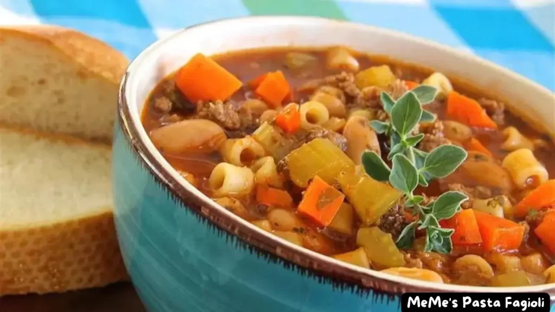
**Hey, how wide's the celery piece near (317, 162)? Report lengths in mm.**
11 mm

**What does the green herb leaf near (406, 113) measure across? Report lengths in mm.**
7 mm

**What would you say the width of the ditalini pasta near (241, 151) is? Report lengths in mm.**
7 mm

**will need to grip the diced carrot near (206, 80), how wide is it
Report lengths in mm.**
11 mm

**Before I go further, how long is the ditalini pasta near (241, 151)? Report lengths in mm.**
11 mm

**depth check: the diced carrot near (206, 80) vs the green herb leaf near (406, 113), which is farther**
the diced carrot

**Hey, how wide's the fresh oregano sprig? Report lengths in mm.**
22 mm

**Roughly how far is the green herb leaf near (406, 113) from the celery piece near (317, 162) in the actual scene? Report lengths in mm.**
24 mm

